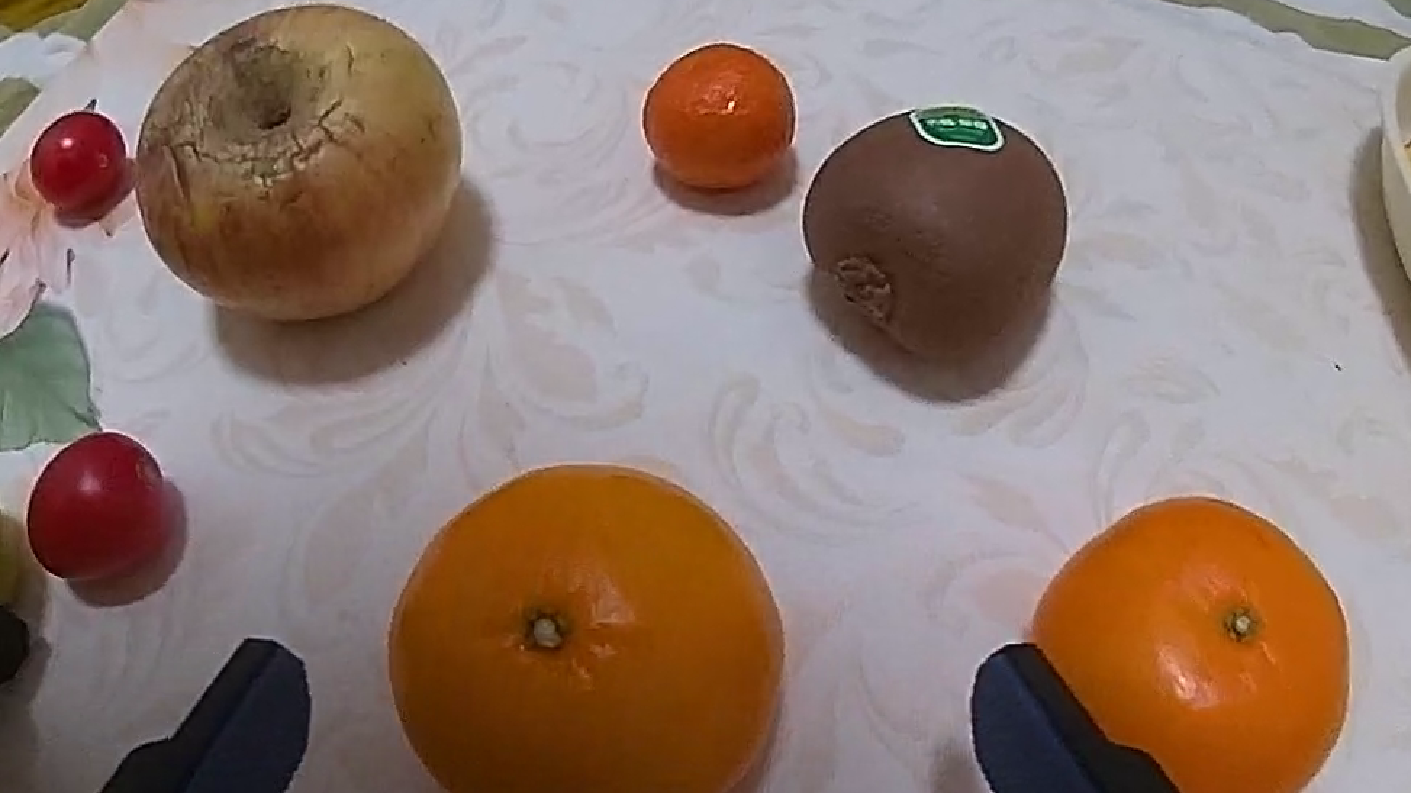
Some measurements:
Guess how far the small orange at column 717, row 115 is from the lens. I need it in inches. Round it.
The picture puts the small orange at column 717, row 115 at a depth of 8 inches.
